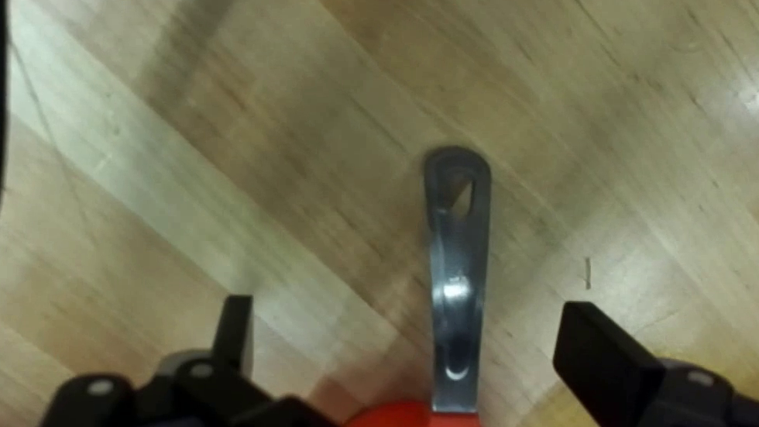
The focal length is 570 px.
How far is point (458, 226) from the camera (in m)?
0.163
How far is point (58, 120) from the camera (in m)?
0.156
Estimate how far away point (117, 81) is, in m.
0.155
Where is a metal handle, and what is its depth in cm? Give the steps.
Pixel: (457, 167)
Opposite edges: (457, 147), (457, 411)
Size in the image = 411 − 147 = 264 px
True size ≈ 7.7 cm
Distance = focal length × true size ÷ size in the image = 570 × 7.7 ÷ 264 = 16.6 cm
